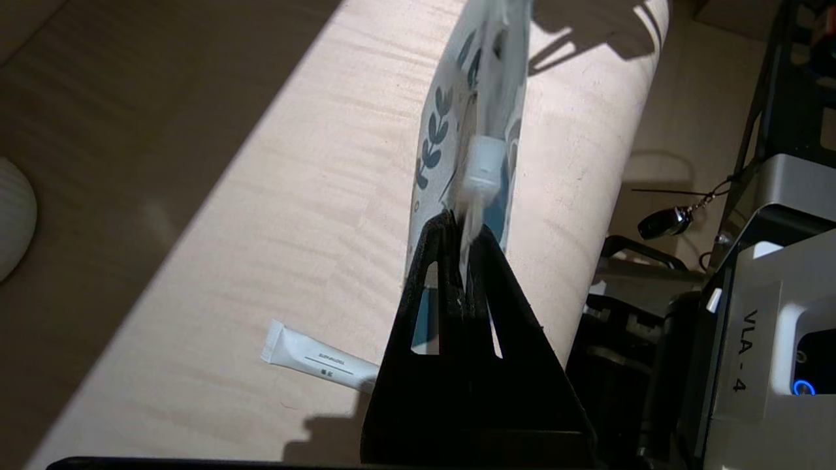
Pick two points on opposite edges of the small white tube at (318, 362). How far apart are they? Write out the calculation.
Physical size ≈ 5.1 cm
Edges: (266, 339), (366, 383)
Apparent size = sqrt((366 - 266)^2 + (383 - 339)^2) = 109 px
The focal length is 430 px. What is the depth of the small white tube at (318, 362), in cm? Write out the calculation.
Distance from the camera = focal length * physical size / apparent size = 430 * 5.1 / 109 = 20.1 cm
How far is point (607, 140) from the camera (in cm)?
25.4
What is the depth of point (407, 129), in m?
0.24
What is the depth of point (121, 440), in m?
0.18
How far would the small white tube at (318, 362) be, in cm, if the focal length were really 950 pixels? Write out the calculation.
Distance from the camera = focal length * physical size / apparent size = 950 * 5.1 / 109 = 44.4 cm
